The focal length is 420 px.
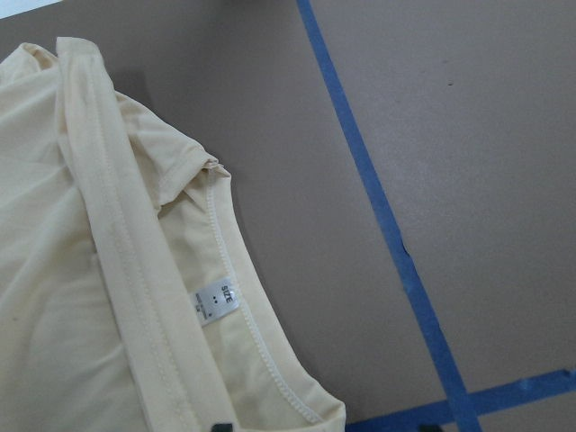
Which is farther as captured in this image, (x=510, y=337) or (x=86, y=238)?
(x=86, y=238)

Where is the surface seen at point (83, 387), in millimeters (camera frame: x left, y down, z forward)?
(112, 94, 225)

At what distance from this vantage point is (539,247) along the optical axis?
0.735ft

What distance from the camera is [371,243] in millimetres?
239

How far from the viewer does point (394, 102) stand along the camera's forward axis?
28.2cm

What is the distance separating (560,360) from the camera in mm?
198

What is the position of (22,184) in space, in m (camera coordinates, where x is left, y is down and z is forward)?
(0.193, -0.022, 0.301)

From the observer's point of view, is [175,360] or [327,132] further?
[327,132]

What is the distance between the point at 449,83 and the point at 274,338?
203 mm

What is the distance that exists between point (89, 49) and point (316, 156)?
19.5 centimetres

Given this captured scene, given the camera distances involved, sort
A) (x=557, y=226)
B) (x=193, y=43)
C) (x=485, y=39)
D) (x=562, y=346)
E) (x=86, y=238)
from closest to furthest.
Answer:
(x=562, y=346) → (x=557, y=226) → (x=86, y=238) → (x=485, y=39) → (x=193, y=43)

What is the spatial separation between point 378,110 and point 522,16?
13.2cm

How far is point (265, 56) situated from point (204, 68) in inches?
1.88

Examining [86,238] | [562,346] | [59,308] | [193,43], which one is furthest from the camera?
[193,43]

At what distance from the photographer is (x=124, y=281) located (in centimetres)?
24.6

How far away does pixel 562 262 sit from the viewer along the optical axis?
219 mm

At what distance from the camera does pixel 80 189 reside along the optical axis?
276mm

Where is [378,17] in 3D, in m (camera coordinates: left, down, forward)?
(-0.069, -0.151, 0.320)

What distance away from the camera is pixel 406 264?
0.757 ft

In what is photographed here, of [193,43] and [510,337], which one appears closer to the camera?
[510,337]

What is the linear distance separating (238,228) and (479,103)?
0.176 m

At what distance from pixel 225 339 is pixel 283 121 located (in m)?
0.150

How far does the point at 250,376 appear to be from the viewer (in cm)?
21.5
